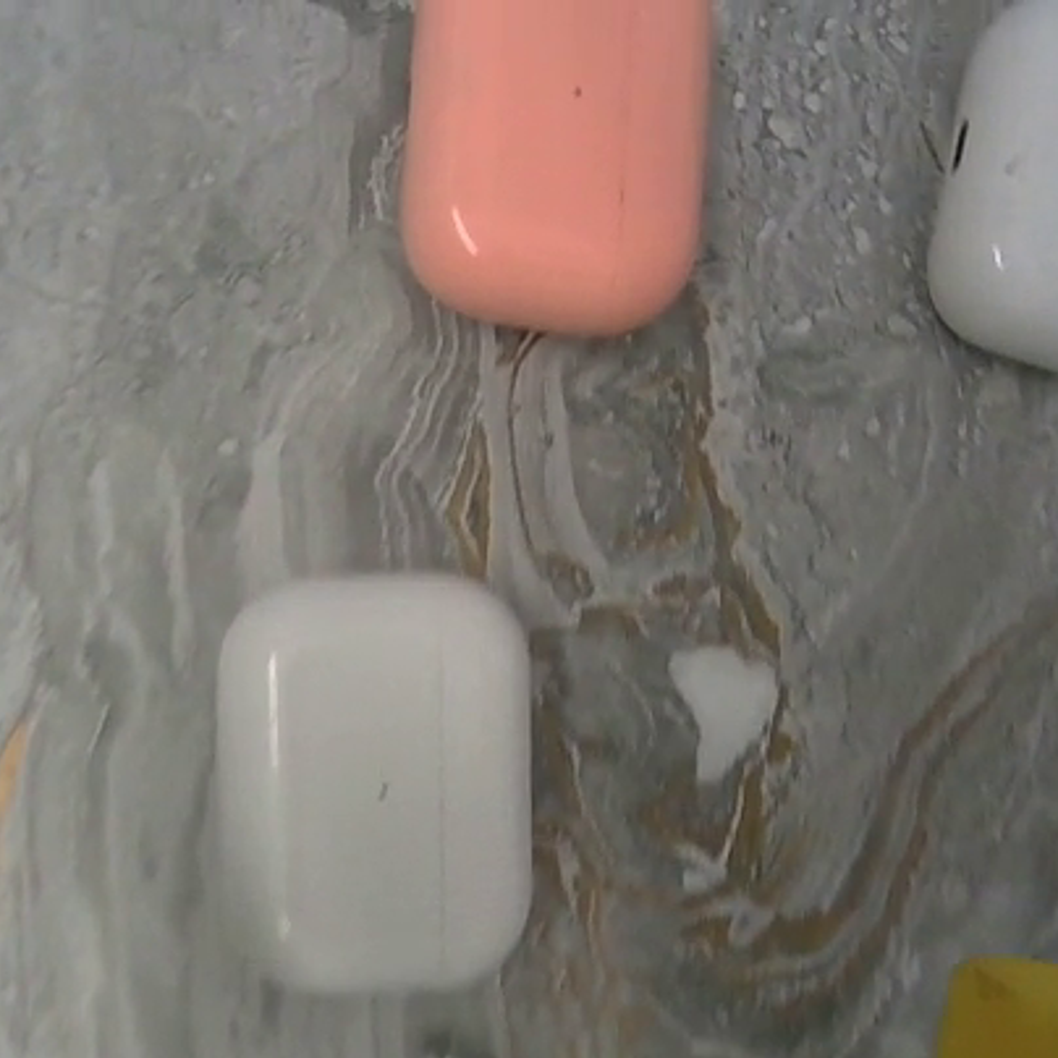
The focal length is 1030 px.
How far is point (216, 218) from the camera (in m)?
0.155
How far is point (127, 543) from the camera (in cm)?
15.3
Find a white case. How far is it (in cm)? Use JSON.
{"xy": [373, 779], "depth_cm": 13.8}
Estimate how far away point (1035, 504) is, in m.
0.178
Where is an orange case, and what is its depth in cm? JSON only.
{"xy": [556, 161], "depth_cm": 14.3}
